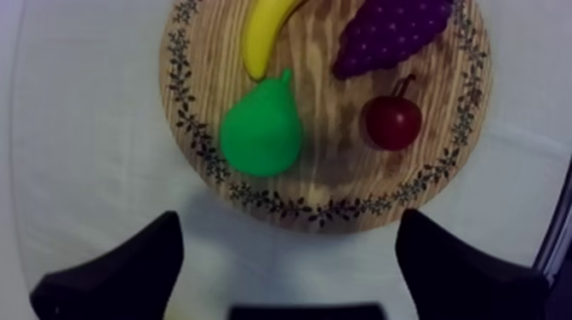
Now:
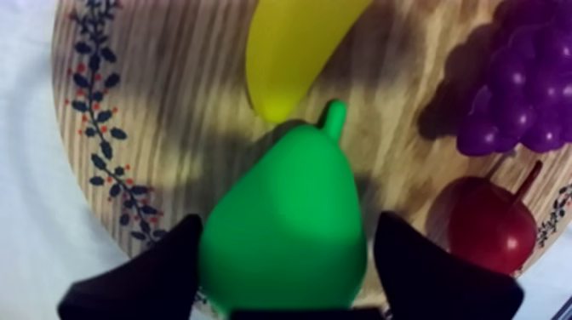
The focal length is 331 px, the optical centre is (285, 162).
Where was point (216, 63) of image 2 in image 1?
[232, 62]
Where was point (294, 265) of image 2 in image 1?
[262, 115]
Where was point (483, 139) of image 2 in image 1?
[350, 62]
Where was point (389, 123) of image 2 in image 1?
[317, 75]
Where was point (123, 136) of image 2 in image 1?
[194, 99]
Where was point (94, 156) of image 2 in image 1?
[179, 111]
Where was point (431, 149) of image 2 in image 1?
[346, 85]
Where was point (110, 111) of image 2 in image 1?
[187, 88]
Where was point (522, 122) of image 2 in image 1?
[365, 48]
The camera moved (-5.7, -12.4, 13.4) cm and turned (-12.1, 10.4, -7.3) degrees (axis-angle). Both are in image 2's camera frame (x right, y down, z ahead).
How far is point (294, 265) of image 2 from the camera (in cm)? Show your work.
In image 1: (262, 115)
Lens distortion: small
Corrected for the turn = (262, 115) rotated by (12.1, -10.4, 7.3) degrees = (209, 31)
Parallax in y = 31 - 265 = -234 px
Pixels from centre = 31 - 162 = -131 px
Depth = (focal length * move down - pixels from centre * move ahead) / parallax = (331 * (-12.4) - (-131) * 13.4) / (-234) = (-4104.4 - (-1755.4)) / (-234) = -2349 / (-234) = 10.0 cm
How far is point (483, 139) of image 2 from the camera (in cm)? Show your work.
In image 1: (350, 62)
Lens distortion: too large to triangulate
Estimated depth ≈ 11.3 cm
